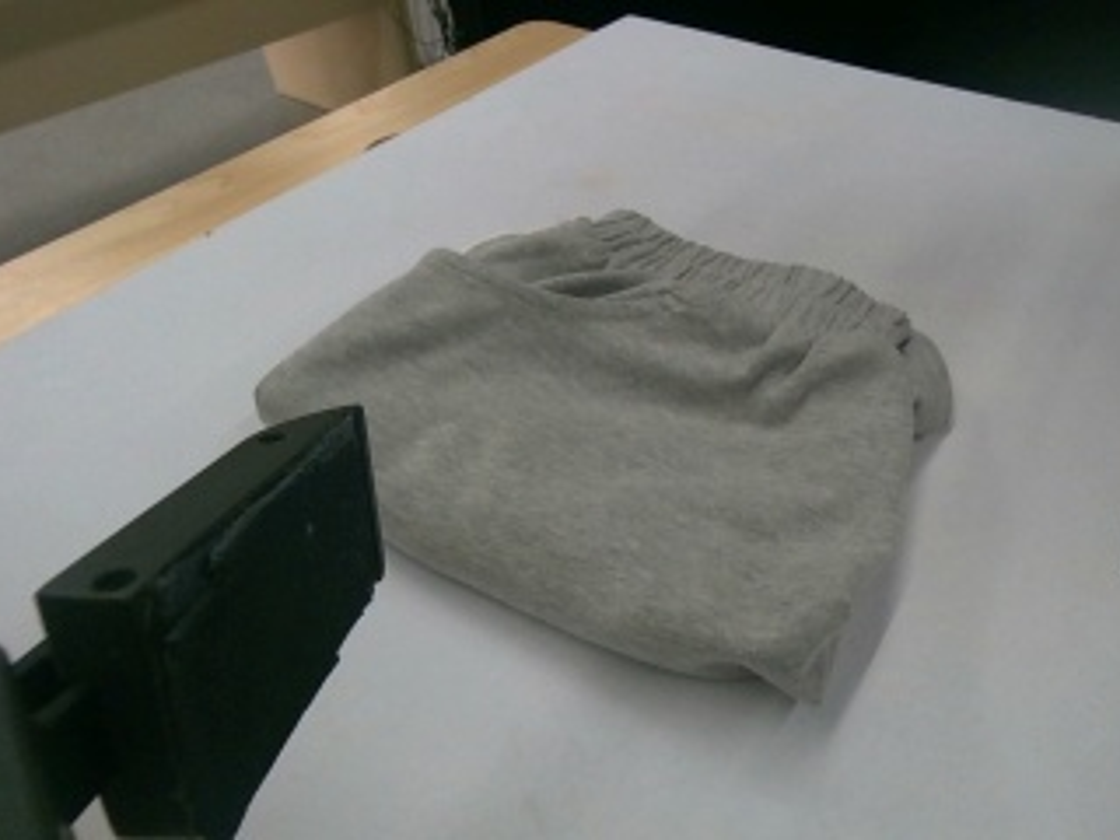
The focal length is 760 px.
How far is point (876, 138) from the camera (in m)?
0.478
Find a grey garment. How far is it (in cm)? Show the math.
Pixel: (652, 404)
Endpoints: (348, 314), (898, 531)
Apparent size = sqrt((898 - 348)^2 + (531 - 314)^2) = 591 px
Actual size ≈ 20.4 cm
Distance = focal length * actual size / apparent size = 760 * 20.4 / 591 = 26.2 cm
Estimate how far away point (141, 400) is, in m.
0.308
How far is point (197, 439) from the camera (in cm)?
29.4
